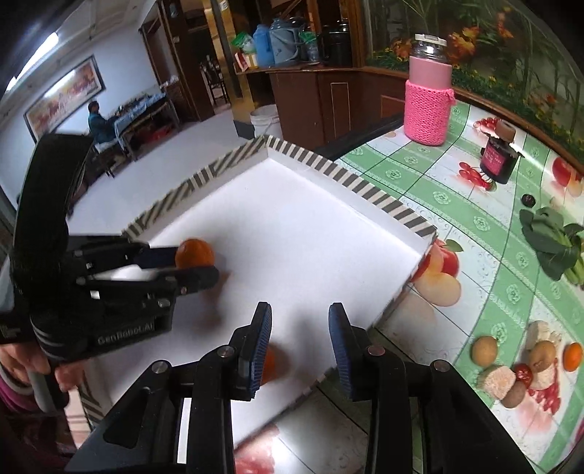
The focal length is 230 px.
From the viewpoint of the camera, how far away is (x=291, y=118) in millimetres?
1377

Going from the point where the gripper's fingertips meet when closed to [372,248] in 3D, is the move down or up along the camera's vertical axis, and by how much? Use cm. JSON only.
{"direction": "up", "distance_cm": 3.9}

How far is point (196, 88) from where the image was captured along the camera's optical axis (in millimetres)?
2513

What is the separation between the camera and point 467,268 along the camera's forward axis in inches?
6.58

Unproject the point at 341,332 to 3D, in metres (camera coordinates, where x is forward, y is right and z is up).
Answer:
(0.089, 0.018, -0.034)

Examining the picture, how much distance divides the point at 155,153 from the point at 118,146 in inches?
31.52

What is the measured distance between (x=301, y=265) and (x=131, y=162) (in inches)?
149.98

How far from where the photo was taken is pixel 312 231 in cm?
20.5

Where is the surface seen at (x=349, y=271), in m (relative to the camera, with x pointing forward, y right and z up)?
(0.179, 0.042, -0.017)

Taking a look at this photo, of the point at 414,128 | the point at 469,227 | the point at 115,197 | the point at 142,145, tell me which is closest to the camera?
the point at 469,227

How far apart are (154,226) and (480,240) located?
0.354 metres

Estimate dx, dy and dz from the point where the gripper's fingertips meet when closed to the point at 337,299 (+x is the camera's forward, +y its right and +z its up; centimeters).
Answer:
(3.9, 2.9, 0.0)

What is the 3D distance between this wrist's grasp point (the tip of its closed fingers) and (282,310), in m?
0.041

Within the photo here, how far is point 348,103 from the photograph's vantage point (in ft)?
3.673

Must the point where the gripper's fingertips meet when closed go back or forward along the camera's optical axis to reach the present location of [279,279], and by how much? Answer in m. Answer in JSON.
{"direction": "forward", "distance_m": 0.053}

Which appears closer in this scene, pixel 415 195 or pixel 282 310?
pixel 282 310

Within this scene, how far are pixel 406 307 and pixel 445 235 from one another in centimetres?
9.3

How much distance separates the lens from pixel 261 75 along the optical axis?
1438 mm

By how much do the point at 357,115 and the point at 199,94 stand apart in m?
2.868

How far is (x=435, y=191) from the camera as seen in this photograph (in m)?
0.229

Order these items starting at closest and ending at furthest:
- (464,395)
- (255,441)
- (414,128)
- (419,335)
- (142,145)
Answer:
(464,395) → (255,441) → (419,335) → (414,128) → (142,145)

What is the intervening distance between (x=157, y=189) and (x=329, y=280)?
7.361 feet

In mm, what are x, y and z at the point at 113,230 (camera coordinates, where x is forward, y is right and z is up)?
(1592, -1744, 194)

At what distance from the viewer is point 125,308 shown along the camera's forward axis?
86 mm

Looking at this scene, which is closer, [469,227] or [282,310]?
[282,310]

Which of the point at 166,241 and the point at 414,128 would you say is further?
the point at 414,128

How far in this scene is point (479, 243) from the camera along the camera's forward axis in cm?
17.9
